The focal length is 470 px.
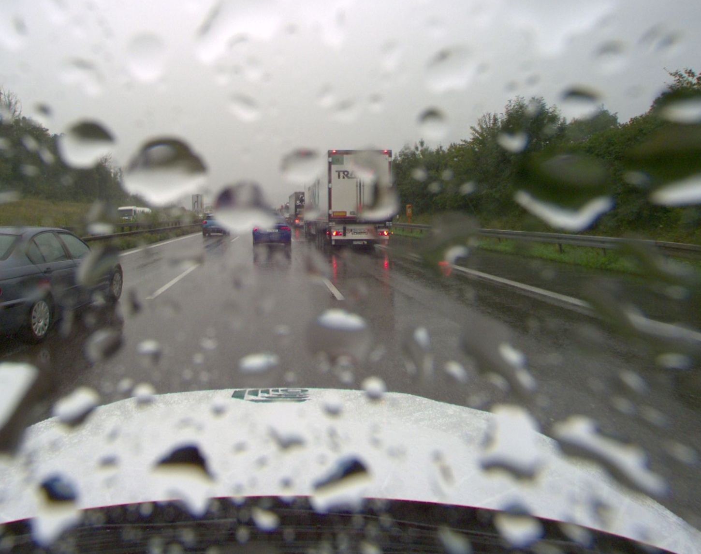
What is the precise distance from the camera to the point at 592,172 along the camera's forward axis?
20577 mm

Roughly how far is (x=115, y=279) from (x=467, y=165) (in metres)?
27.3

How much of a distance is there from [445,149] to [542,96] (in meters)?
13.2

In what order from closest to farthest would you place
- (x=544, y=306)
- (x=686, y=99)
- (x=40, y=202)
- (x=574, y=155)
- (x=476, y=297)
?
1. (x=544, y=306)
2. (x=476, y=297)
3. (x=686, y=99)
4. (x=574, y=155)
5. (x=40, y=202)

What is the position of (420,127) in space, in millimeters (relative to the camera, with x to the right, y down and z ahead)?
(2605, -5825, 18630)

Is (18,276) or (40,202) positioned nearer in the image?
(18,276)

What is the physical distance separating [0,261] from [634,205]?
18954 millimetres

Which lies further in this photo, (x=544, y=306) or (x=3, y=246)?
(x=544, y=306)

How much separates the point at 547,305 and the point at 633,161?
12061 millimetres

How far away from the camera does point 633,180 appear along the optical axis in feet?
58.4

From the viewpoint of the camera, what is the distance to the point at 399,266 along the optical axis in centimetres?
1937

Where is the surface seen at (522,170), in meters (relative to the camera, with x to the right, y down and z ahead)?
(8.39, -5.47, 25.21)

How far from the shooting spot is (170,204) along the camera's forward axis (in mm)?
49395

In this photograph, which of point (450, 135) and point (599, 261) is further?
point (450, 135)

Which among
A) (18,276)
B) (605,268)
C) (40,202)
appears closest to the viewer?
(18,276)

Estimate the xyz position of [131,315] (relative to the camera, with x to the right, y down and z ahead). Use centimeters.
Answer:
(-338, 59, 684)

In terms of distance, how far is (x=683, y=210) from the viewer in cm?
1590

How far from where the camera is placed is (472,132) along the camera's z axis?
109 ft

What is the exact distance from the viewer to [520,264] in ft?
61.4

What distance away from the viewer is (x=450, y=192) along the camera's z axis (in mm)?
34498

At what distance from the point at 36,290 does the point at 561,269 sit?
588 inches

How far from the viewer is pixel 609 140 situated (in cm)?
2037

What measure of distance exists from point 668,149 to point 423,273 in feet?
28.6
